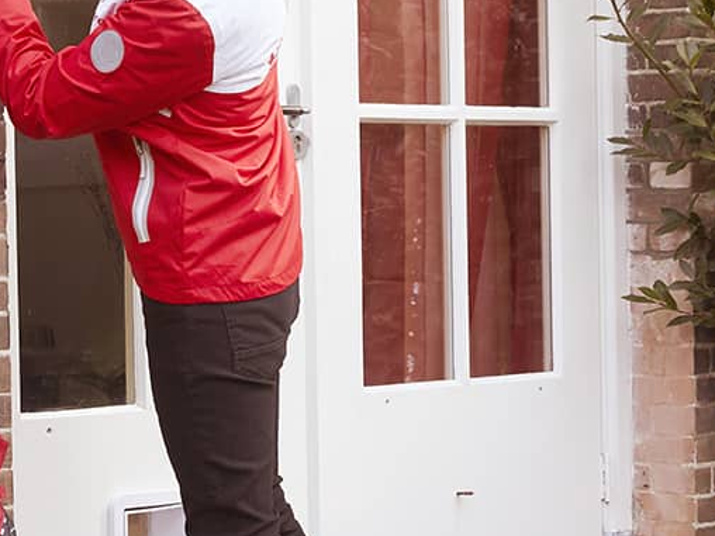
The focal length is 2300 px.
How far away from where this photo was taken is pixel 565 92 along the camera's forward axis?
5578mm

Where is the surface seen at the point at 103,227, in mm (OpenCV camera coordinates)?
(-521, -84, 4737)

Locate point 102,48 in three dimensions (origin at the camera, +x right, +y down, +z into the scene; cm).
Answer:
(-43, -37, 384)

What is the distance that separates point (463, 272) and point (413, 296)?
15 cm

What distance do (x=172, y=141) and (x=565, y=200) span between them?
1.81m

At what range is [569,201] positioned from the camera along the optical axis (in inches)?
220

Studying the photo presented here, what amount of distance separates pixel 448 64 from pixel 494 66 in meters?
0.16

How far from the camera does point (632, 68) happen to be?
18.4 ft

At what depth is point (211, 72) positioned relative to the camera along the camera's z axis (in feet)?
12.8

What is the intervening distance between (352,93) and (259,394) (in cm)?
124

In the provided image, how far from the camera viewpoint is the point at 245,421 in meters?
4.03

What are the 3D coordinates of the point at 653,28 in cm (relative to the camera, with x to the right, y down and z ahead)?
(70, -57, 542)

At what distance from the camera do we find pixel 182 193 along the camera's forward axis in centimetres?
398

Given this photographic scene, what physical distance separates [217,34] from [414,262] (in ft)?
5.16

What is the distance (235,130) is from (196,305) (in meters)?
0.32

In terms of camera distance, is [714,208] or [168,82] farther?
[714,208]

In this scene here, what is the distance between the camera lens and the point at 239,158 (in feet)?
13.2

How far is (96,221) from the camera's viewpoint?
4722mm

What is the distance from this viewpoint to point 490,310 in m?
5.49
